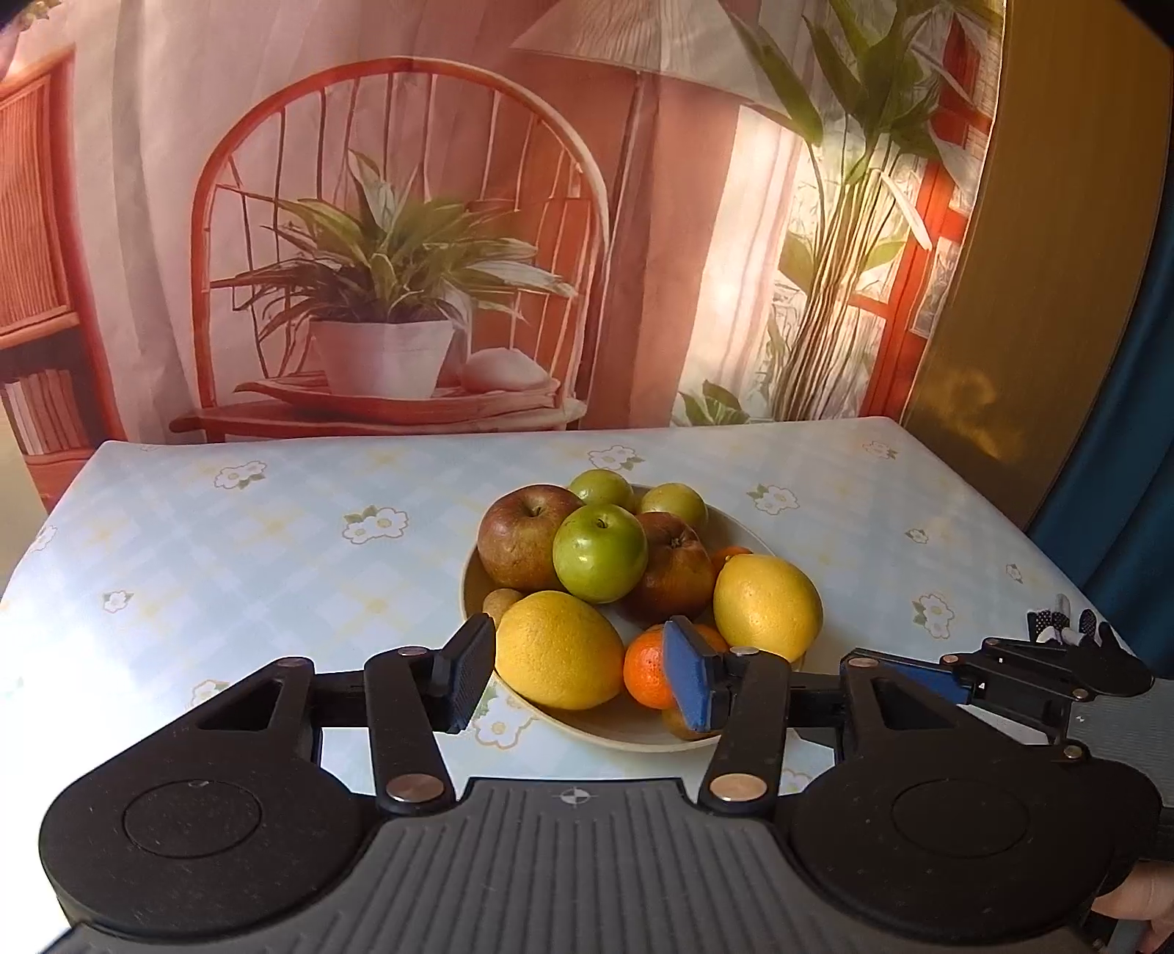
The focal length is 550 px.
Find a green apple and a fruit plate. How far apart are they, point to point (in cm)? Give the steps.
Green apple: pixel (601, 548), depth ~ 24.4 cm
Fruit plate: pixel (621, 723), depth ~ 25.4 cm
Offset across the image ~ 9.0 cm
Depth offset = 25.4 - 24.4 = 1.0 cm
Distance = sqrt(offset across the image**2 + depth offset**2) = sqrt(9.0**2 + 1.0**2) = 9.1 cm
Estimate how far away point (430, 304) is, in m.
0.479
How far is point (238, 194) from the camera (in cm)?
36.2
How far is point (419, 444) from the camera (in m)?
0.440
